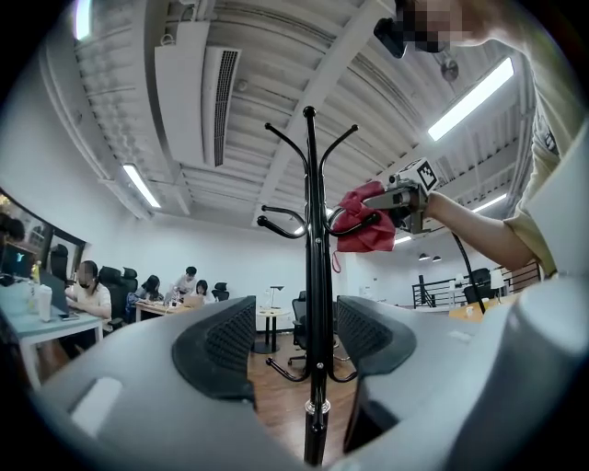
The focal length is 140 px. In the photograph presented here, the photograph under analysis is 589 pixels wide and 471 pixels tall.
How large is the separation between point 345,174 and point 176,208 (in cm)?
388.6

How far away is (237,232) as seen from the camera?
10.693 feet

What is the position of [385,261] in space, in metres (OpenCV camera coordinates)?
(3.313, 1.119, 4.639)

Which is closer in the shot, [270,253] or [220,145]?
[220,145]

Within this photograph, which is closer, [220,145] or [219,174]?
[220,145]

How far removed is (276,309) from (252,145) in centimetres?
275.7

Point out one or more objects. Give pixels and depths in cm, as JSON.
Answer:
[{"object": "pole", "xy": [315, 304], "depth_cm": 24.3}, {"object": "cloth", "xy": [370, 239], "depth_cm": 25.8}]

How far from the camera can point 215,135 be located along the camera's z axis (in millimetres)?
1203

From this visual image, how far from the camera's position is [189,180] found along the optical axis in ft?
7.32

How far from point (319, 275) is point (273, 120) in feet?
5.92

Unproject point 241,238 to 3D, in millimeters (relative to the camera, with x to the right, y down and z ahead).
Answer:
(-1331, 166, 3242)

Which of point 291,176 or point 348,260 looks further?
point 348,260

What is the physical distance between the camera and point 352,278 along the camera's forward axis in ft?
13.12

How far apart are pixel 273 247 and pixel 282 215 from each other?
84.4cm

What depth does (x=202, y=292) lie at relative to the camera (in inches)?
82.65

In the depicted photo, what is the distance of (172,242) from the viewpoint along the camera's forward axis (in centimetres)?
258.1

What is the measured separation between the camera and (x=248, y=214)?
3.51 m

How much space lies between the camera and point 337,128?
4.678 ft
